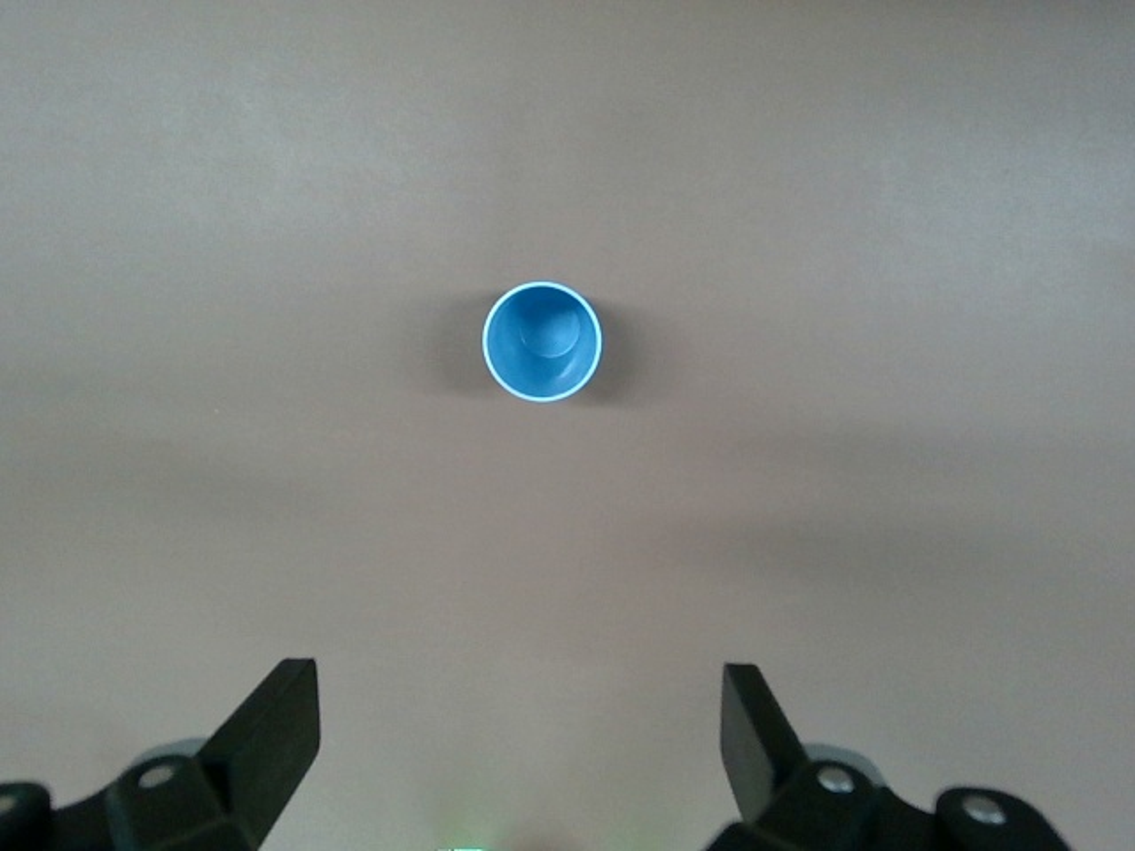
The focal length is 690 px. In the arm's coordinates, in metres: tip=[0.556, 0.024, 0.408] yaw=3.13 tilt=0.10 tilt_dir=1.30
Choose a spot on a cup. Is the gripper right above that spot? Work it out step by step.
Cup: pixel (545, 343)
Going straight down, the gripper lands at: (566, 396)
Gap right in the picture: about -0.016 m
Gap up in the picture: about 0.044 m
Picture right, in the arm's axes = (cos(yaw), sin(yaw)) = (cos(3.13), sin(3.13)) = (-1.000, 0.012)
Picture up, in the arm's axes = (-sin(yaw), cos(yaw)) = (-0.012, -1.000)
Move = gap right * picture right + gap up * picture up = -0.016 * (-1.000, 0.012) + 0.044 * (-0.012, -1.000) = (0.015, -0.044) m
Target = tip + move = (0.556, 0.024) + (0.015, -0.044) = (0.571, -0.020) m
Length of the move = sqrt(0.015^2 + (-0.044)^2) = 0.046 m
Lined up (within 0.02 m)? 0.046 >= 0.02, so no
